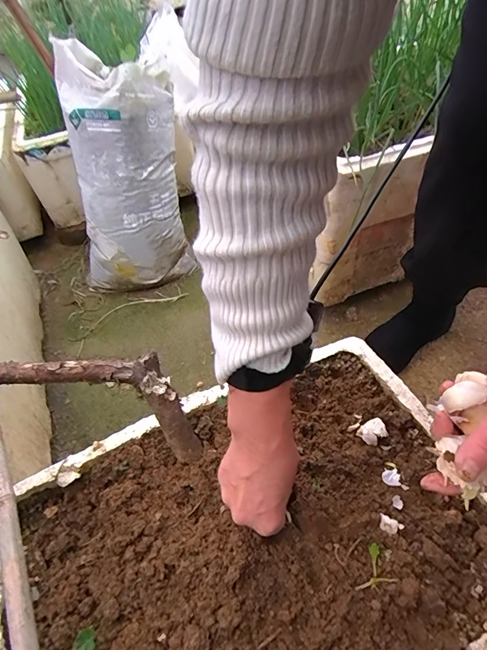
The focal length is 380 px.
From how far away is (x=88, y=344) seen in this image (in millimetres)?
840

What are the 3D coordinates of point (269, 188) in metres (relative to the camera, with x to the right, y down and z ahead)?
(0.016, -0.084, 0.231)

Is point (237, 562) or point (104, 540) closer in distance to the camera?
point (237, 562)

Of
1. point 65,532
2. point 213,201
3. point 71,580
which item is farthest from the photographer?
point 65,532

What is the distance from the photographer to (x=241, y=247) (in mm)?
240

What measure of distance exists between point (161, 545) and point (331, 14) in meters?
0.426

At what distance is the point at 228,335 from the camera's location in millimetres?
283

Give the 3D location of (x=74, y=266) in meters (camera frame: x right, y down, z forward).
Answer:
(-0.454, -0.157, 1.012)

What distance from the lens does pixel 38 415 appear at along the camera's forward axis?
0.609 m

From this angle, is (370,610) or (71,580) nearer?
(370,610)

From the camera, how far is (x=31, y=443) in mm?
544

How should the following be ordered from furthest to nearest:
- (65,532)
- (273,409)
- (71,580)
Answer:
(65,532)
(71,580)
(273,409)

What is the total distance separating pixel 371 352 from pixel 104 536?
1.244 feet

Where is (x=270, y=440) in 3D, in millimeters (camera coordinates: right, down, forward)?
(22, 95, 308)

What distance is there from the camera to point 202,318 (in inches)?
33.70

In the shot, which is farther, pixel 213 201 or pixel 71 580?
pixel 71 580

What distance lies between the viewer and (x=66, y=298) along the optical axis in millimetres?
947

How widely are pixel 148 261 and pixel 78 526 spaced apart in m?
0.571

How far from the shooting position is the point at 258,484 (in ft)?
1.063

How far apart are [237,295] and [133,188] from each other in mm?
607

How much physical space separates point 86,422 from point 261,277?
60.7cm

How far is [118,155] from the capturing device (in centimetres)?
72.8

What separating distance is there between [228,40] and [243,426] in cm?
25.9
